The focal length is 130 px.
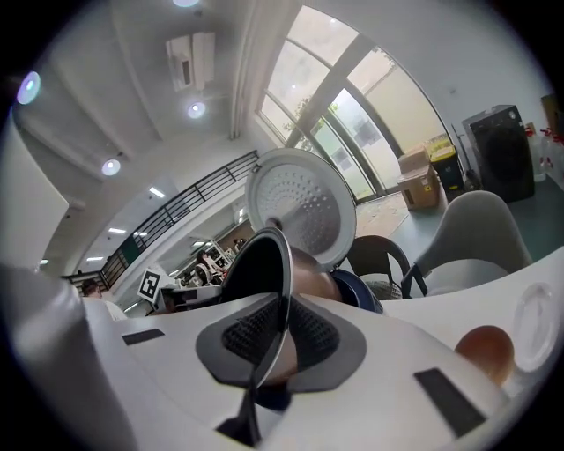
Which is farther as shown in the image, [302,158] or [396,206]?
[396,206]

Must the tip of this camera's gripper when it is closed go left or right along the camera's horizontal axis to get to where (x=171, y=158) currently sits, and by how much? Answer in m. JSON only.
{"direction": "left", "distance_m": 4.402}

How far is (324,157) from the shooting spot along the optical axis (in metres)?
3.411

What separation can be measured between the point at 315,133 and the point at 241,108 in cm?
300.0

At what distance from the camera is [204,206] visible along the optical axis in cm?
426.2

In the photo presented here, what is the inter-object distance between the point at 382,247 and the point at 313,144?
12.069 ft

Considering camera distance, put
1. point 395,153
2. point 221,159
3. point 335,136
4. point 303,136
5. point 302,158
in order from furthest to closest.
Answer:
point 221,159 → point 303,136 → point 335,136 → point 395,153 → point 302,158

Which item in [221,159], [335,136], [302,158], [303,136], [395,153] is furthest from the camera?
[221,159]

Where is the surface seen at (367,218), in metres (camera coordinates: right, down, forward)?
(1.728, -0.226, 2.551)

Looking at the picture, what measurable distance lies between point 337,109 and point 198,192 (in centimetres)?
503.9

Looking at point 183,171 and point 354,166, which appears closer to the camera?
point 354,166

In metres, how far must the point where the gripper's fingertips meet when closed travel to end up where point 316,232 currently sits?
0.185

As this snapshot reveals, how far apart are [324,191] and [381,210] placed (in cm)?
290.1

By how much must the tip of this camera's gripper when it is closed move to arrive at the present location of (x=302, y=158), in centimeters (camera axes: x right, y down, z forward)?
(3.8, -17.5, 10.8)

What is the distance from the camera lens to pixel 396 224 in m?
1.723

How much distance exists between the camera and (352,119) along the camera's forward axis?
7.332 feet

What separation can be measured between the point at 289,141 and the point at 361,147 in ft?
7.881

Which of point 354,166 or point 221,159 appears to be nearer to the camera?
point 354,166

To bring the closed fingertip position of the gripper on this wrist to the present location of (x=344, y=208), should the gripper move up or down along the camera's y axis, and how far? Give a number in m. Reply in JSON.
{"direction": "up", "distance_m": 0.088}

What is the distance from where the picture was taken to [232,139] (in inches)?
194.09

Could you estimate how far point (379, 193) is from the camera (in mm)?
2834

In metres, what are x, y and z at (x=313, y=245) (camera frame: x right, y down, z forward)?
(0.062, 0.036, 0.287)

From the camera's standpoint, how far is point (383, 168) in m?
2.434

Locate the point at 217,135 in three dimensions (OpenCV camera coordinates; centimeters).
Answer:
(-283.7, -394.0, 460.2)

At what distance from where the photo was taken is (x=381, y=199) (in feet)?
9.044

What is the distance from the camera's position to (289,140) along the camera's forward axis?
12.962 ft

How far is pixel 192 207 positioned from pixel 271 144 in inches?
145.21
